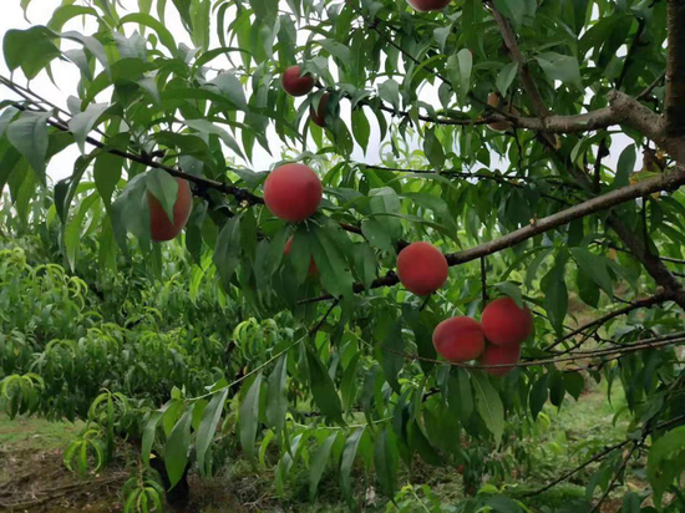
[request] Need the ripe peach at (163, 219)'s length. Round it.
[reply] 7 centimeters
[request] Ignore everything else; how wide is the tree branch at (610, 316)? Round it.
[reply] 1 centimeter
[request] Estimate the true distance between the tree branch at (610, 316) and the green leaf at (250, 417). Round it.
[reply] 63 centimeters
